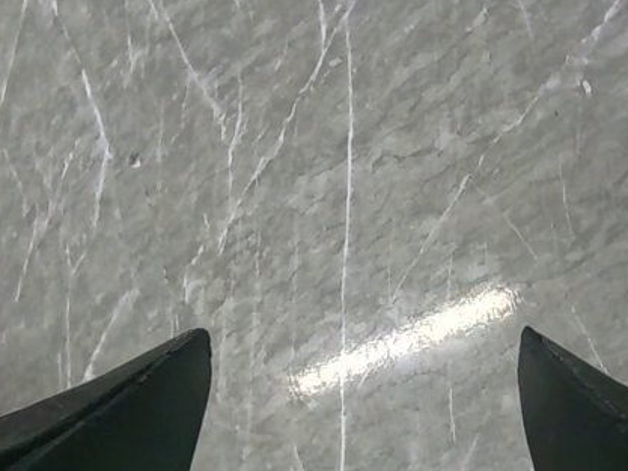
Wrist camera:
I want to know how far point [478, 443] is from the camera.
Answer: 32.8 cm or so.
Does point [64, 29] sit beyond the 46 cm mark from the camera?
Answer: yes
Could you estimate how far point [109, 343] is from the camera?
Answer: Close to 51.6 cm.
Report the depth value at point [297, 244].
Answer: I'd say 42.0 cm.
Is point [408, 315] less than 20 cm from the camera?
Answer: no
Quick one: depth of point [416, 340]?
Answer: Maybe 35.9 cm.
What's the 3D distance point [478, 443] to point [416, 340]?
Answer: I'd say 7.1 cm.
